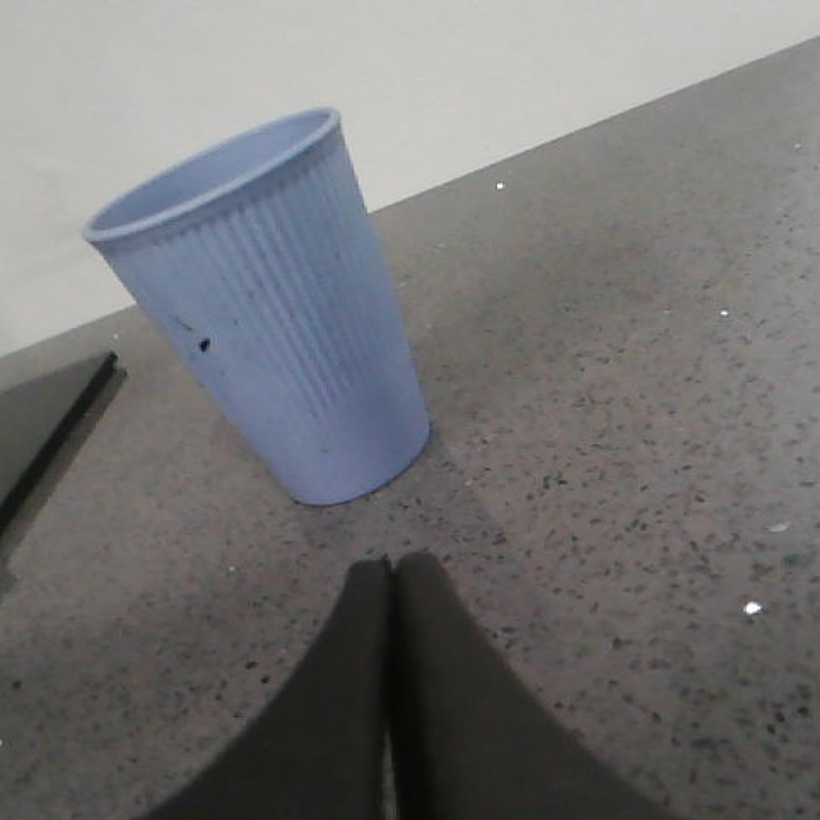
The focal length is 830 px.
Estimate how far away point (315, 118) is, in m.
0.26
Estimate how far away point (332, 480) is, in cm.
26.7
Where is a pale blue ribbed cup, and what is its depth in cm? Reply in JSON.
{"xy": [269, 308], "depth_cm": 23.1}
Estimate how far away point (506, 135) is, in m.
0.53
